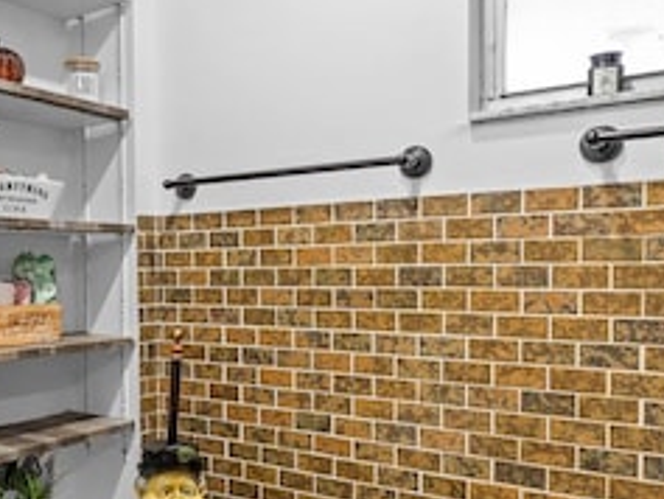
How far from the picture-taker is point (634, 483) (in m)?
1.73

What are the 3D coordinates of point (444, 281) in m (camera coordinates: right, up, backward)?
(0.24, -0.08, -1.90)

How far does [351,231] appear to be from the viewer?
2001 millimetres

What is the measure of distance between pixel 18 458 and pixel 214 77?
3.93 ft

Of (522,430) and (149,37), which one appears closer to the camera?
(522,430)

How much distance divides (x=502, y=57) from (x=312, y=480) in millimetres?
1165

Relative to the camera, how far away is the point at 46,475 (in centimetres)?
210

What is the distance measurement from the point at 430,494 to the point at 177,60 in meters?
1.39

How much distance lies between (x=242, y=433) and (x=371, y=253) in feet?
2.06

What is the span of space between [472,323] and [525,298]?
0.13 meters

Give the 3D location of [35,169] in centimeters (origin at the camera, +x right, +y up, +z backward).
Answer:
(-90, 25, -218)

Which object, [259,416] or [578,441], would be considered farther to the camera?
[259,416]

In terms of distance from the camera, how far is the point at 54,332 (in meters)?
2.03

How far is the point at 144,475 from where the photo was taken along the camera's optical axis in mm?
1949

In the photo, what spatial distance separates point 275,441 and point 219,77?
104 centimetres

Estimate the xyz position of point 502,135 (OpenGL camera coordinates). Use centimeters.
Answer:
(35, 25, -185)

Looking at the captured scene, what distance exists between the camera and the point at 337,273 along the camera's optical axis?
202cm

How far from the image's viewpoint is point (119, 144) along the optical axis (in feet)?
7.40

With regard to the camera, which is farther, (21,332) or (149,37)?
(149,37)

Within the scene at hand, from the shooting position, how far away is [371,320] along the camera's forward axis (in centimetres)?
198

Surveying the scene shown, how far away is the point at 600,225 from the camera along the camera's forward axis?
1760 mm
